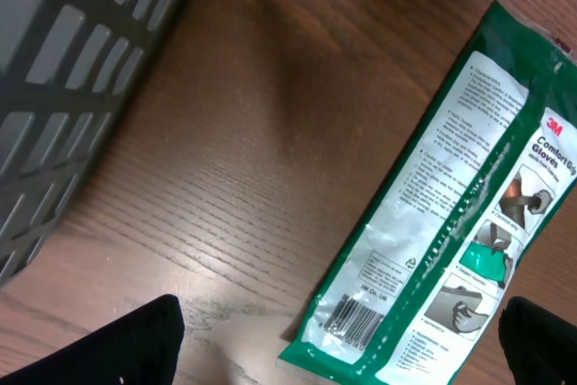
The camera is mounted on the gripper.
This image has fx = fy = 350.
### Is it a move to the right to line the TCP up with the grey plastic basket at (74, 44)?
no

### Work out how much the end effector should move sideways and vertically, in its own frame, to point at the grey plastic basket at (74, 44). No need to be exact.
left by 3 in, up by 3 in

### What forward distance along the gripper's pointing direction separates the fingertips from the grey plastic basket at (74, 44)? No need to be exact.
approximately 2 in

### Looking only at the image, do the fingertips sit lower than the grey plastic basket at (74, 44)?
yes

